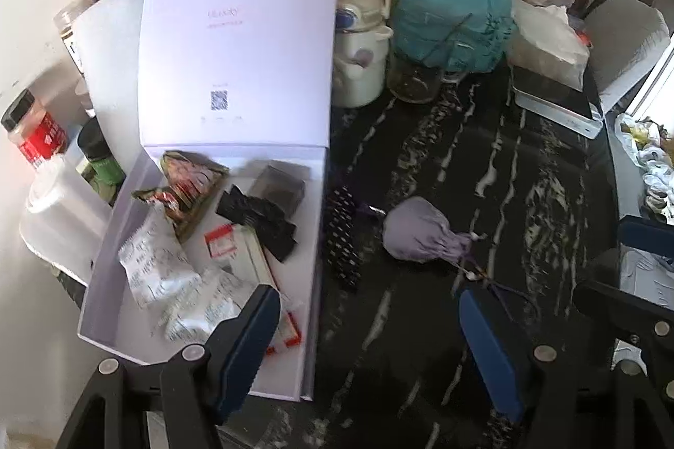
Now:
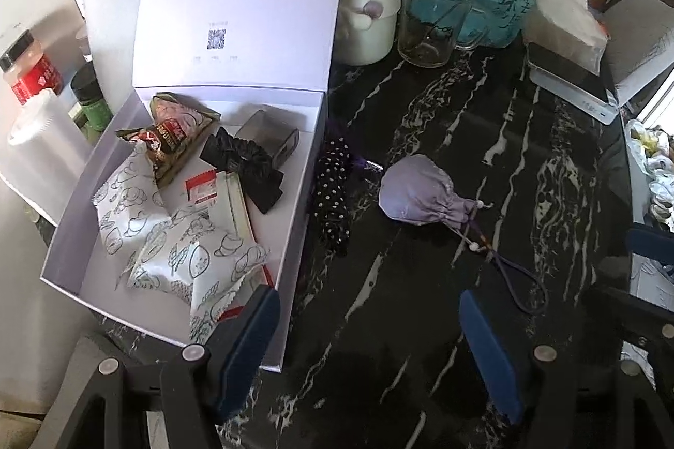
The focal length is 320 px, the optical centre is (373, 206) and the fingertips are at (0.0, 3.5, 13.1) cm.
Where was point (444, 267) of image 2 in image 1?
[445, 296]
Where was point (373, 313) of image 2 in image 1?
[386, 342]
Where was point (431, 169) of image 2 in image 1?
[429, 212]
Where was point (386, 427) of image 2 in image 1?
[404, 437]
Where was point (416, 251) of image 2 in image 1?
[420, 284]
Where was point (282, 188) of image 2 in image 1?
[295, 238]
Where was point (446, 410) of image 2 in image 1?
[456, 420]
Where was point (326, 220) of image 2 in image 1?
[338, 266]
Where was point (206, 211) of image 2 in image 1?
[228, 264]
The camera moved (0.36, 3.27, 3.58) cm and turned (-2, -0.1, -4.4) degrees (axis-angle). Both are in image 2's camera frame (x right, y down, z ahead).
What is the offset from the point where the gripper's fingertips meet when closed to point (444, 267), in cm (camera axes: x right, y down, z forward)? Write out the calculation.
Same point in image 1: (445, 296)
Lens distortion: too large to triangulate
Depth by eye ≈ 27.2 cm
Right of the camera ≈ 6.2 cm
Down from the camera ≈ 5.3 cm
From the fingertips = (right, down, depth) - fingertips = (6.2, 5.3, 27.2) - (0.0, 3.5, 13.1) = (6.2, 1.8, 14.1) cm
If I closed now, would that point be between the fingertips? no
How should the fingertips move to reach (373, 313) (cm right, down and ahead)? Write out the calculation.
Same point in image 1: (386, 342)
Lens distortion: too large to triangulate
Depth by eye ≈ 24.9 cm
Right of the camera ≈ 0.0 cm
Down from the camera ≈ 8.6 cm
From the fingertips = (right, down, depth) - fingertips = (0.0, 8.6, 24.9) - (0.0, 3.5, 13.1) = (0.0, 5.1, 11.8) cm
If I closed now, would that point be between the fingertips? no
